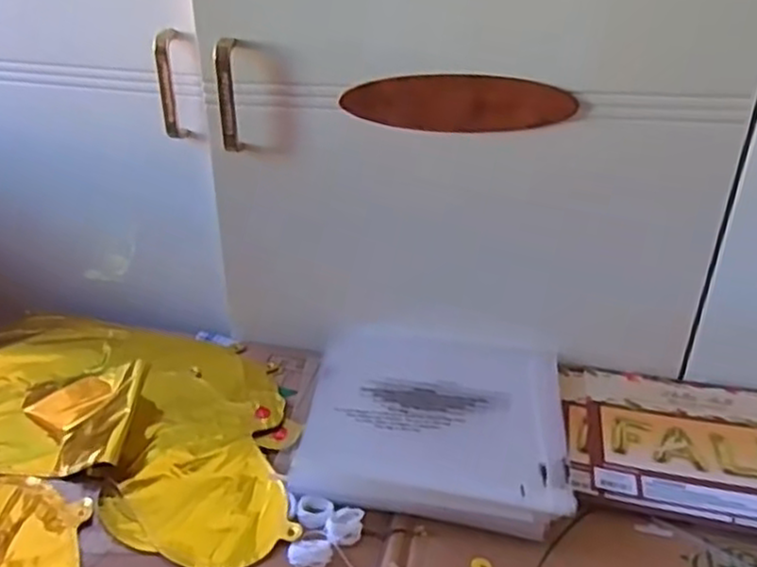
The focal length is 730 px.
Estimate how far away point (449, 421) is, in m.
0.628
